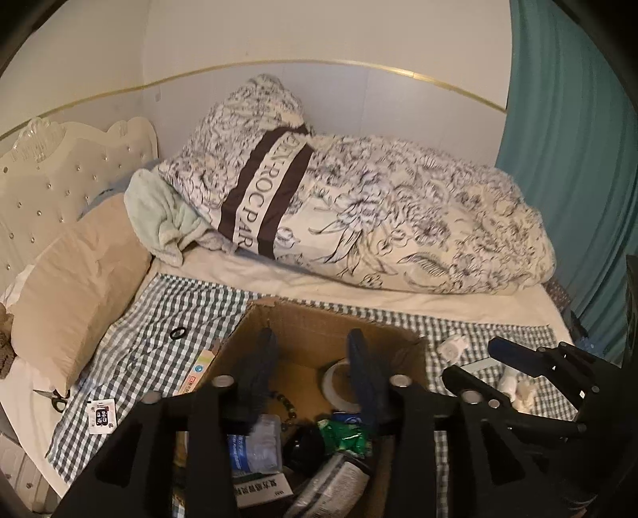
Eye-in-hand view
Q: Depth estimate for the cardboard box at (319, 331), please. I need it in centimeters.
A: About 32.6 centimeters from the camera.
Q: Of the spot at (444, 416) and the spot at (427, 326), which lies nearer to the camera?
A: The spot at (444, 416), by the look of it.
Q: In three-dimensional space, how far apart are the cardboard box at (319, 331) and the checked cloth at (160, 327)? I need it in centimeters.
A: Around 33.2 centimeters, point to point.
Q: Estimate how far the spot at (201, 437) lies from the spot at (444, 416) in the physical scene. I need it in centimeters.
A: ~7.9 centimeters
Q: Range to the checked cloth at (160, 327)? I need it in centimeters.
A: Depth: 42.4 centimeters.
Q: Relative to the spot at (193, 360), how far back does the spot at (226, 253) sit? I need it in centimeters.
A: About 25.3 centimeters.
